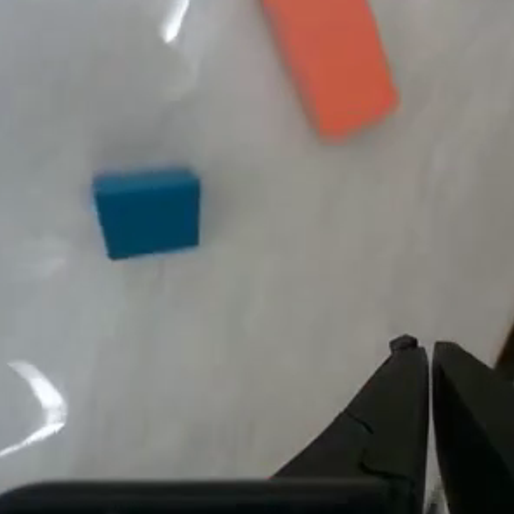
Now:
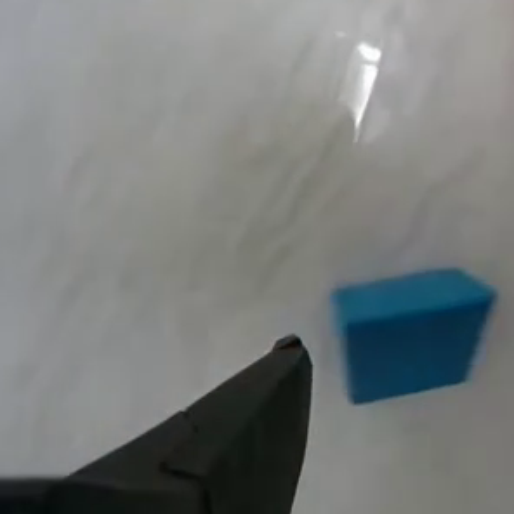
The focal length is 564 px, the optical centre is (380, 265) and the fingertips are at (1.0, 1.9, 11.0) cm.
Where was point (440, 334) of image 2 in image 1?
[170, 208]
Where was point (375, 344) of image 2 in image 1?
[121, 214]
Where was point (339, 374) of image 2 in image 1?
[100, 236]
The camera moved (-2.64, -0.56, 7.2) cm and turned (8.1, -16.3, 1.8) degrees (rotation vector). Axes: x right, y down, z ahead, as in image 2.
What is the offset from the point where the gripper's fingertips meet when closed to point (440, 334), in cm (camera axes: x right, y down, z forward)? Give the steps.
Same point in image 1: (170, 208)
Lens distortion: small
Corrected for the turn = (170, 208) rotated by (-8.1, 16.3, -1.8) degrees = (340, 293)
Disparity in x = 340 - 440 = -100 px
Pixels from centre = 340 - 380 = -40 px
Depth = (focal length · move right - pixels from centre · move ahead) / disparity = (564 · (-2.64) - (-40) · 7.2) / (-100) = (-1488.96 - (-288)) / (-100) = -1200.96 / (-100) = 12.0 cm
Right of the camera = (x - centre x) · depth / focal length = (440 - 380) · 12.0 / 564 = 1.3 cm
Down from the camera = (y - centre y) · depth / focal length = (334 - 265) · 12.0 / 564 = 1.5 cm
Offset = (right, down, depth) - fingertips = (1.3, 1.5, 12.0) - (1.0, 1.9, 11.0) = (0.3, -0.4, 1.0) cm
Between the fingers? maybe
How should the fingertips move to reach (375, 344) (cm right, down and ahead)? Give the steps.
Same point in image 1: (121, 214)
Lens distortion: small
Corrected for the turn = (121, 214) rotated by (-8.1, 16.3, -1.8) degrees = (297, 300)
Disparity in x = 297 - 375 = -78 px
Pixels from centre = 297 - 380 = -83 px
Depth = (focal length · move right - pixels from centre · move ahead) / disparity = (564 · (-2.64) - (-83) · 7.2) / (-78) = (-1488.96 - (-597.6)) / (-78) = -891.36 / (-78) = 11.4 cm
Right of the camera = (x - centre x) · depth / focal length = (375 - 380) · 11.4 / 564 = -0.1 cm
Down from the camera = (y - centre y) · depth / focal length = (344 - 265) · 11.4 / 564 = 1.6 cm
Offset = (right, down, depth) - fingertips = (-0.1, 1.6, 11.4) - (1.0, 1.9, 11.0) = (-1.1, -0.3, 0.4) cm
Between the fingers? maybe
